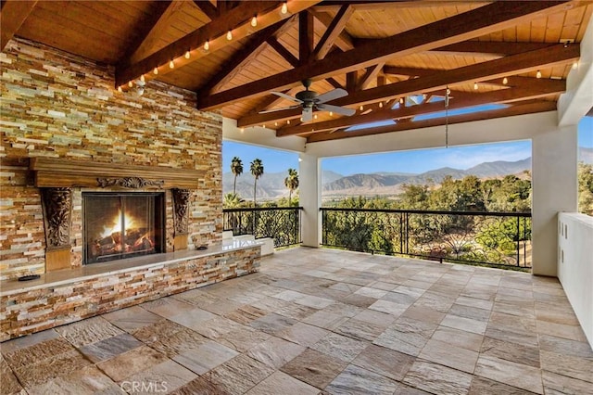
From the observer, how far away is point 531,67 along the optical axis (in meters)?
3.35

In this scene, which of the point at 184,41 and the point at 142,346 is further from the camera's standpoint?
the point at 184,41

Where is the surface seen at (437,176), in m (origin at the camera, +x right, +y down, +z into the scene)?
(4.60, -0.68, 9.78)

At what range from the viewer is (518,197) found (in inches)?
316

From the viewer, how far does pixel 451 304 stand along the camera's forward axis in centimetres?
379

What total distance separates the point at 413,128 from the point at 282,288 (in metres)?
4.46

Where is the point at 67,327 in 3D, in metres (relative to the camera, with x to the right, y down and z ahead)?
(-2.40, 1.36, 3.14)

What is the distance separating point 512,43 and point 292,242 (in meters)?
6.19

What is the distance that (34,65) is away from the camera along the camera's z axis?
3.41 m

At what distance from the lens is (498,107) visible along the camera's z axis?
19.1ft

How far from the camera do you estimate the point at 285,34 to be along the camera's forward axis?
4.39 meters

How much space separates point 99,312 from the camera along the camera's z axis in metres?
3.47

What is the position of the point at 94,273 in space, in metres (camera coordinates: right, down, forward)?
(-2.35, 0.88, 3.50)

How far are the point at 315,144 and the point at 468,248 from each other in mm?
4452

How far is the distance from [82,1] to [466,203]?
9493 millimetres

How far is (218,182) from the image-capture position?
5473 millimetres

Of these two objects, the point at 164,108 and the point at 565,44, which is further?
the point at 164,108

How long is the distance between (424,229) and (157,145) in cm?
641

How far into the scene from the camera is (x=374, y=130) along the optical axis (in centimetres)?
694

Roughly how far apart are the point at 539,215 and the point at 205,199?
5.82 m

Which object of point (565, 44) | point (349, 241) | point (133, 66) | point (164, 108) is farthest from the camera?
point (349, 241)

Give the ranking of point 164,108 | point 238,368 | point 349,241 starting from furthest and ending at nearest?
point 349,241, point 164,108, point 238,368
